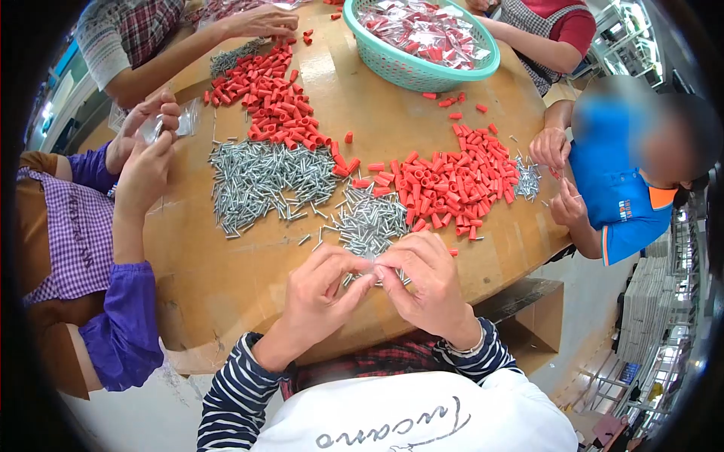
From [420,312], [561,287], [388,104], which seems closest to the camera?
[420,312]

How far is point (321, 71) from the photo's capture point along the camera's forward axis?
0.329 m

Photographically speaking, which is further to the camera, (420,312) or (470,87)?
(470,87)

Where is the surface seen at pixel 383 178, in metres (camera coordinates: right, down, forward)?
(0.015, -0.063, 0.322)

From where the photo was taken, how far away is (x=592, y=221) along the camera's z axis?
1.298 ft

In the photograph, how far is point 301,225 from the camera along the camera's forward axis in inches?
11.84

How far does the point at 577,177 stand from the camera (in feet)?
1.379

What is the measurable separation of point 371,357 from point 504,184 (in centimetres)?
36.4

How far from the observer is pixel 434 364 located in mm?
329

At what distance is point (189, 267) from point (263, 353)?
6.82 inches

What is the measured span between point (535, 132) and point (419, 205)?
1.227ft

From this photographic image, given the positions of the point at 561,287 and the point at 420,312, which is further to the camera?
the point at 561,287

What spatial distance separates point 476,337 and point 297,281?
0.223m

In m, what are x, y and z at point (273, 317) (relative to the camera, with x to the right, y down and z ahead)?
(-0.134, 0.127, 0.274)

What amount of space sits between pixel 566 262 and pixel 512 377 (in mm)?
1564

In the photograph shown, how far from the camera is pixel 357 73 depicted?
0.342 meters

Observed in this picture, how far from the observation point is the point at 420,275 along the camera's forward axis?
0.208m

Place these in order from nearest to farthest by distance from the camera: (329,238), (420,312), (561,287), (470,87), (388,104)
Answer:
(420,312) < (329,238) < (388,104) < (470,87) < (561,287)

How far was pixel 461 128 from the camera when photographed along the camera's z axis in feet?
1.172

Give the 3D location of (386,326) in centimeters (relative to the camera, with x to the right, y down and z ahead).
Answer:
(1.9, 14.6, 30.5)

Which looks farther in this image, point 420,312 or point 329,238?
point 329,238

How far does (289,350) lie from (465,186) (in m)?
0.324

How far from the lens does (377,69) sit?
0.318 metres
